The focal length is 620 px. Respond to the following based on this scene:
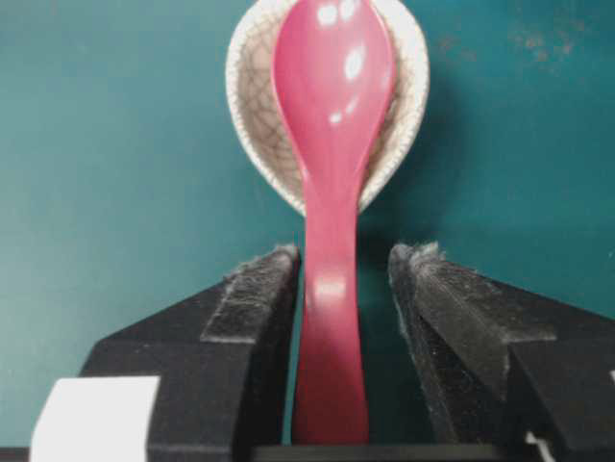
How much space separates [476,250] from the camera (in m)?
0.195

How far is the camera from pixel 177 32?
24.2 cm

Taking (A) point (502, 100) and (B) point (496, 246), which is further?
(A) point (502, 100)

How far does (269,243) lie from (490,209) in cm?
7.2

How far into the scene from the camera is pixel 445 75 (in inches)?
9.01

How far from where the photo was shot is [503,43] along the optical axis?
0.236 meters

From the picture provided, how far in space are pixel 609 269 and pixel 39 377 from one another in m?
0.173

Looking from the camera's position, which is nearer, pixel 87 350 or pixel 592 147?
pixel 87 350

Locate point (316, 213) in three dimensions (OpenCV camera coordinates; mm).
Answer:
(4, -8, 176)

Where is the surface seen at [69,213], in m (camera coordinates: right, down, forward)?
(-0.077, -0.009, 0.204)

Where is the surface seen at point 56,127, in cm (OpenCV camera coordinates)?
(-8.8, -4.0, 22.1)

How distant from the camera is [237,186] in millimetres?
208

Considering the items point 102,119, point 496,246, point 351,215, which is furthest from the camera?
point 102,119

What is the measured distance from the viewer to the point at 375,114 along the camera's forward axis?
192 mm

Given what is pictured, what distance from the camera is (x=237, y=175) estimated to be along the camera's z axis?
0.210m

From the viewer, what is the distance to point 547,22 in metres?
0.241

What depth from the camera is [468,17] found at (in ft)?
0.795

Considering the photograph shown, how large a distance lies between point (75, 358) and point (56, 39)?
130mm

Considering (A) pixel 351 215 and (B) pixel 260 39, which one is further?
(B) pixel 260 39

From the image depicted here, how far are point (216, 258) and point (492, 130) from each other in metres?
0.105

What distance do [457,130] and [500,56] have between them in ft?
0.130

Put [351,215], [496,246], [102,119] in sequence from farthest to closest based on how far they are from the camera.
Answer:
[102,119]
[496,246]
[351,215]

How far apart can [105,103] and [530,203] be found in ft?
0.499
